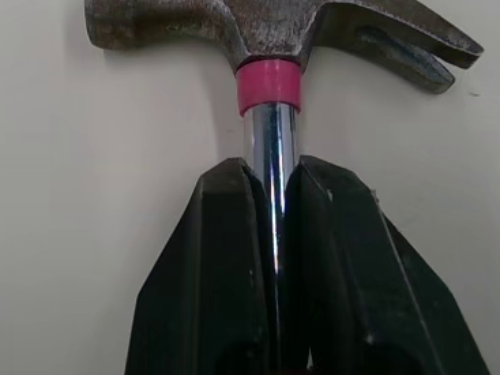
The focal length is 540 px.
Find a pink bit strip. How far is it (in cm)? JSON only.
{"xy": [267, 81], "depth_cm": 9.7}
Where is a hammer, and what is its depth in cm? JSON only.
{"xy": [264, 0], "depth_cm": 9.9}
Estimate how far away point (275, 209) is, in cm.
8.9
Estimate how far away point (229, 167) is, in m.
0.094
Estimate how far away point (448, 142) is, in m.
0.107
